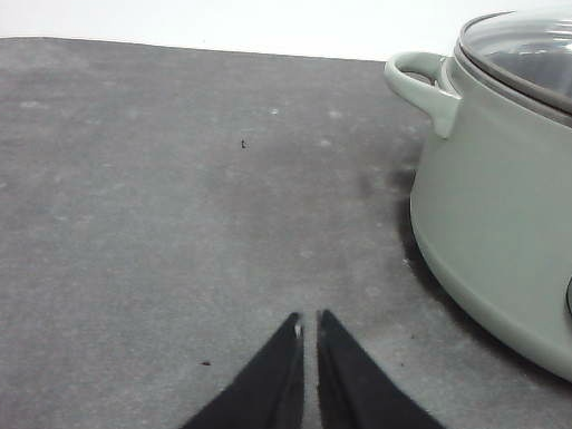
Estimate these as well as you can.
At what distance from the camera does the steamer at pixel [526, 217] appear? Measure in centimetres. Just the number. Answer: 22.2
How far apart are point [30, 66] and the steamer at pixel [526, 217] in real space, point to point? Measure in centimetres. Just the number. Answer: 58.4
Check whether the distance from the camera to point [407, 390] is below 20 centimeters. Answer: No.
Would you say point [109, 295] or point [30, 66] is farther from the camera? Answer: point [30, 66]
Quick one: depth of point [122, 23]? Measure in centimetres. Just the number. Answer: 68.5
